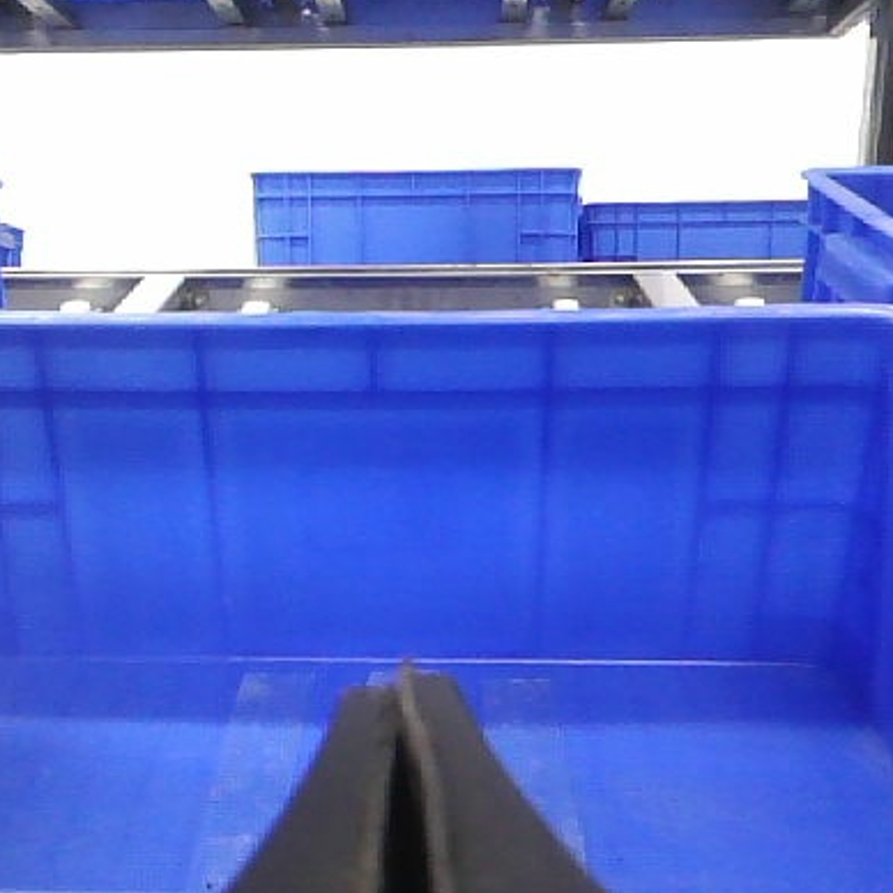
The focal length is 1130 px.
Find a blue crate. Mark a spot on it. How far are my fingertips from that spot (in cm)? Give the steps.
Where the fingertips would meet: at (406, 768), depth ≈ 11.7 cm
Blue crate: at (479, 217), depth ≈ 149.0 cm
Forward = object depth − fingertip depth = 149.0 − 11.7 = 137.3 cm
Right of the fingertips ≈ 13.2 cm
Down from the fingertips ≈ -34.7 cm
Total distance = √(forward² + right² + down²) = √(137.3² + 13.2² + (-34.7)²) = 142.2 cm
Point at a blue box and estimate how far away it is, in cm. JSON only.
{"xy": [24, 592], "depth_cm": 50.0}
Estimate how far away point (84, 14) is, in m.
2.011
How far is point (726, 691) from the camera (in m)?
0.484
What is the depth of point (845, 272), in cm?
64.3
